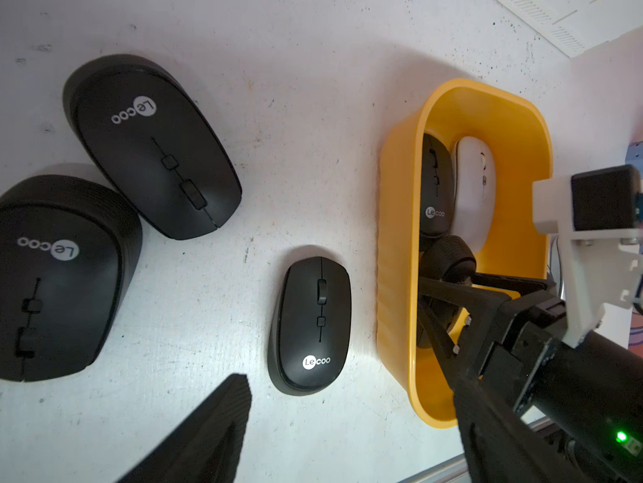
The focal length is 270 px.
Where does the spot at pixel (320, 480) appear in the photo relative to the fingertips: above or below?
below
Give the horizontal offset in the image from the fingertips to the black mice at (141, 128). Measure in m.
left: 0.106m
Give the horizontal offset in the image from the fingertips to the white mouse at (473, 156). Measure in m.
right: 0.118m
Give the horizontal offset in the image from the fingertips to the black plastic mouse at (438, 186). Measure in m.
right: 0.076m
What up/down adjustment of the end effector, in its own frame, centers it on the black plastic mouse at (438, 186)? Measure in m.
up: 0.021m
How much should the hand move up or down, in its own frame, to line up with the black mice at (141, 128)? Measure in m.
up: 0.073m
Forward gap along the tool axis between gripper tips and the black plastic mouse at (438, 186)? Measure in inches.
approximately 6.3in
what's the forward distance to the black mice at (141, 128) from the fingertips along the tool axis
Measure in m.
approximately 0.083m
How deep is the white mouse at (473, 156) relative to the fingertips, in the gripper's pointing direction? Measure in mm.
approximately 198mm
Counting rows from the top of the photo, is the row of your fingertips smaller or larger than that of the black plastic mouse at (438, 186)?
larger
